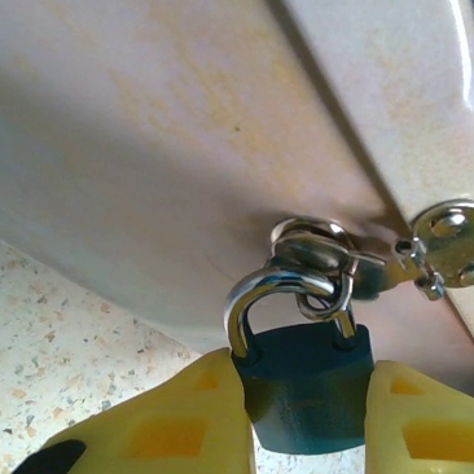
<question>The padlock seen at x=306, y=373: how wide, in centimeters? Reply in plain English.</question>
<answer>The estimated width of the padlock seen at x=306, y=373 is 2.2 centimeters.</answer>
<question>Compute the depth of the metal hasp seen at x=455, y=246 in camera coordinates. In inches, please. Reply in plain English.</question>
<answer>The camera sees the metal hasp seen at x=455, y=246 at a depth of 2.8 inches.</answer>
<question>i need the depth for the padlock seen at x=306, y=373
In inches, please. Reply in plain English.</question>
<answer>In camera coordinates, the padlock seen at x=306, y=373 has a depth of 3.1 inches.</answer>
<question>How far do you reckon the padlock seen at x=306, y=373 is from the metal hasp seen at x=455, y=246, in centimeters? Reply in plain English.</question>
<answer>Straight-line distance, the padlock seen at x=306, y=373 to the metal hasp seen at x=455, y=246: 3.1 centimeters.</answer>
